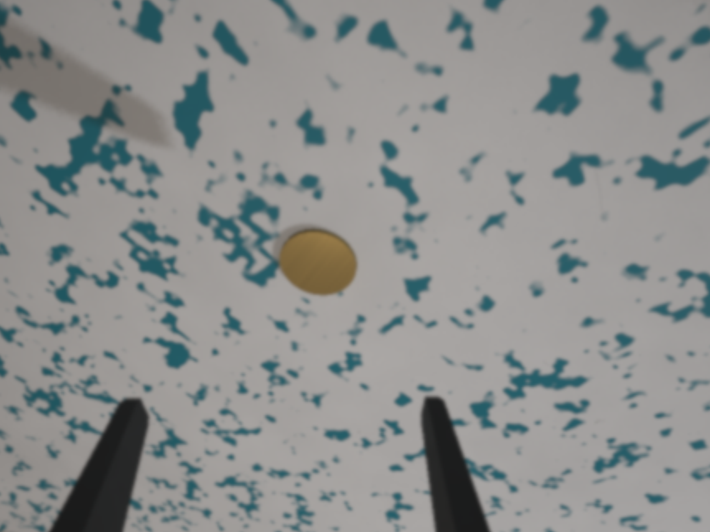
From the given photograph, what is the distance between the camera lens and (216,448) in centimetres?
22.6

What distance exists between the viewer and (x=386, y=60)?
0.381 ft

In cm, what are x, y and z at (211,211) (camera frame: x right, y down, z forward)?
(-4.5, -1.7, 14.8)

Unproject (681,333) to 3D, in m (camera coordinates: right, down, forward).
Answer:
(0.099, 0.020, 0.153)

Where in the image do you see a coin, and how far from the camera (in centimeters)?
(318, 262), 15.2 centimeters

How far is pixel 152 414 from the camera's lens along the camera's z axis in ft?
0.711

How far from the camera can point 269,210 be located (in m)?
0.145

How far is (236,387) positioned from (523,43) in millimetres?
159

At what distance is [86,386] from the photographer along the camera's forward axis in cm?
21.1

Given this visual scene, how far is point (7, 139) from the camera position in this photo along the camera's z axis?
0.464 feet

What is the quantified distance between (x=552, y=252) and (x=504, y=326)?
0.031 m

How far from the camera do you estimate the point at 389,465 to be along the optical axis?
8.45 inches

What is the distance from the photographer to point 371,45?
11.5 cm

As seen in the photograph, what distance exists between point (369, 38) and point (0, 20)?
0.320 ft
